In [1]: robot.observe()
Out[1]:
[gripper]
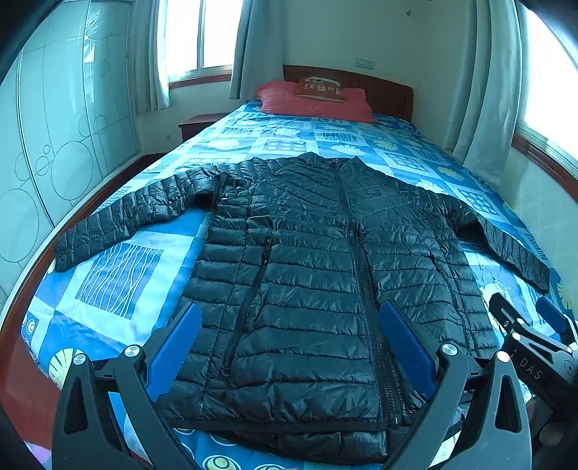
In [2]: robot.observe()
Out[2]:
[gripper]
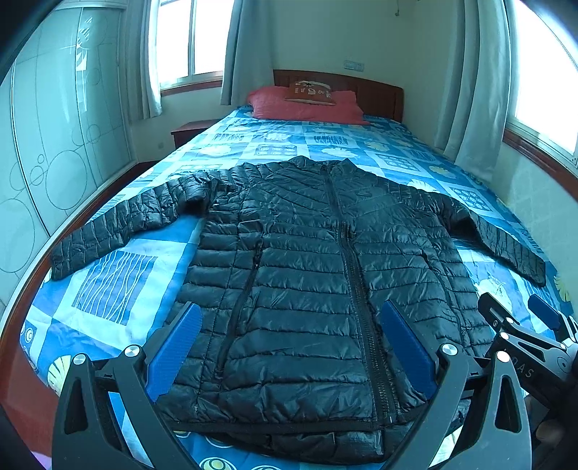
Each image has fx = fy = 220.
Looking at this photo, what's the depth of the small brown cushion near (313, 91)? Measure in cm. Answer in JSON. {"result_cm": 130.7}
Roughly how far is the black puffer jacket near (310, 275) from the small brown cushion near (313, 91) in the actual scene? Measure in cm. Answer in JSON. {"result_cm": 150.4}
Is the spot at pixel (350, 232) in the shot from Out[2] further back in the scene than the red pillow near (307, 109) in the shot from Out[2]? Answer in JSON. {"result": false}
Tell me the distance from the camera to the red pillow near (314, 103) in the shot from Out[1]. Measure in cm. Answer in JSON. {"result_cm": 129.6}
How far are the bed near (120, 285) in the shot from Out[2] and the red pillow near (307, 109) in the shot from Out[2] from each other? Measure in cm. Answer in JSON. {"result_cm": 148.3}
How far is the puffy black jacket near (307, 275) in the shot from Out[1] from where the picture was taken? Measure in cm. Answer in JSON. {"result_cm": 30.3}
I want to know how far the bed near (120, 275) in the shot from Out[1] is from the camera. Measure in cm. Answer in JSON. {"result_cm": 28.7}
